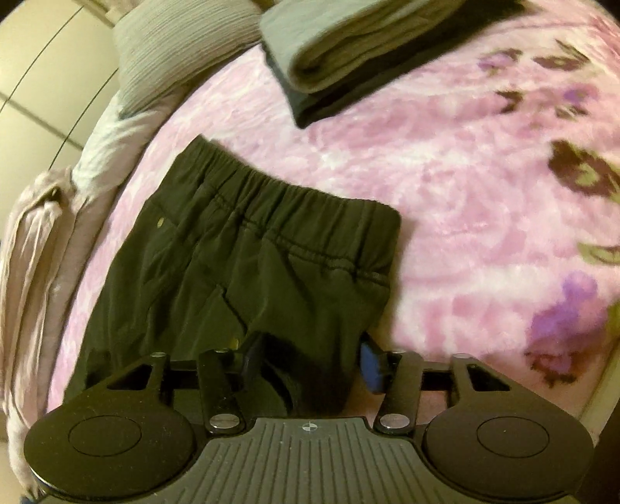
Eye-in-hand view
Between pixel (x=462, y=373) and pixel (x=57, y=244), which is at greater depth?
pixel (x=57, y=244)
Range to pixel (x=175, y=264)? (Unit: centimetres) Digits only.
24.0
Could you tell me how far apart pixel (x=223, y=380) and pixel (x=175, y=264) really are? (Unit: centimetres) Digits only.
18.6
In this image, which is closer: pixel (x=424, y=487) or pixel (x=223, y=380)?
pixel (x=424, y=487)
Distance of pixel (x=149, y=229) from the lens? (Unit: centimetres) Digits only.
30.0
